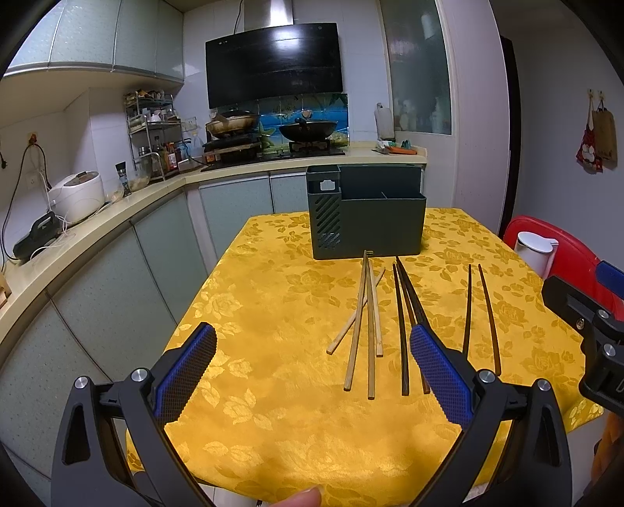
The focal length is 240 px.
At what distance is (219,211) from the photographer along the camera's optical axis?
1.123 m

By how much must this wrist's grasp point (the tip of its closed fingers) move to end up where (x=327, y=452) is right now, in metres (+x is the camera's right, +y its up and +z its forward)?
(0.015, -0.133, 0.029)

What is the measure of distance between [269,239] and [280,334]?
29.1 centimetres

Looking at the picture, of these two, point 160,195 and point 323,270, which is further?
point 160,195

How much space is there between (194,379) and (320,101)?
1641mm

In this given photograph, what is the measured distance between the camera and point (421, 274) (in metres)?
0.378

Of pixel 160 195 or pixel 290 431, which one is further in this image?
pixel 160 195

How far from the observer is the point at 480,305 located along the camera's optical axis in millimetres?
291

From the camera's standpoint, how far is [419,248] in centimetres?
42.7

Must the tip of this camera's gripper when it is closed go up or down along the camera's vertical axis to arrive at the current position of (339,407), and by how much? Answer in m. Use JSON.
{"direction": "down", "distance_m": 0.109}

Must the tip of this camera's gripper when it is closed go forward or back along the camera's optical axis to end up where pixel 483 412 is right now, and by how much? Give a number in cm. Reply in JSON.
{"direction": "back", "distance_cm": 8.4}

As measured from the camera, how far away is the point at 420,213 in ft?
1.274

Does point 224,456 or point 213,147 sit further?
point 213,147

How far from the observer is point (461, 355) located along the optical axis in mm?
75

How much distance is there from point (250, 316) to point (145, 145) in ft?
4.595

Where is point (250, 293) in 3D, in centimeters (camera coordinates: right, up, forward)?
(-9.7, -5.5, 37.3)

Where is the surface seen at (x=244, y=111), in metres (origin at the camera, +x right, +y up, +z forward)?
(-0.365, 0.808, 1.104)

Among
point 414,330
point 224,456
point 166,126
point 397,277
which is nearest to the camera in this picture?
point 414,330

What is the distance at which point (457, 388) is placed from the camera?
0.202 ft

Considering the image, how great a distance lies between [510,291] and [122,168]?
1.480 metres

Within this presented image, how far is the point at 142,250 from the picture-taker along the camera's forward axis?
2.383 ft

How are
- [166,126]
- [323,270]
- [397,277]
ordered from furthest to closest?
1. [166,126]
2. [323,270]
3. [397,277]

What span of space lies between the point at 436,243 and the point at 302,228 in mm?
313

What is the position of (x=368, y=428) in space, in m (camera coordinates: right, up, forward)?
(0.053, -0.155, 0.176)

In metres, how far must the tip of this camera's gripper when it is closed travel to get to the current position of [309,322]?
0.185

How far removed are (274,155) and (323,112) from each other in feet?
1.735

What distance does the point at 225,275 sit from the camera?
16.72 inches
